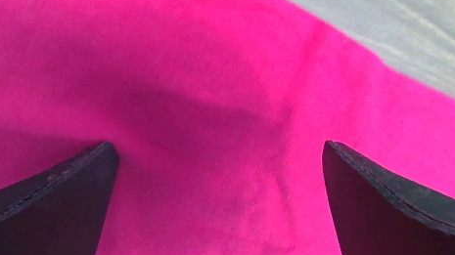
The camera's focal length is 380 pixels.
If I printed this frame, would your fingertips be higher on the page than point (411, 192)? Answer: yes
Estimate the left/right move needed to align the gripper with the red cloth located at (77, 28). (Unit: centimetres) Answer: 5.0 centimetres left
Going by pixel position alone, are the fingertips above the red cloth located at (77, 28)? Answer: no
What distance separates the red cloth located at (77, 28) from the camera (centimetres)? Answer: 13.8 centimetres
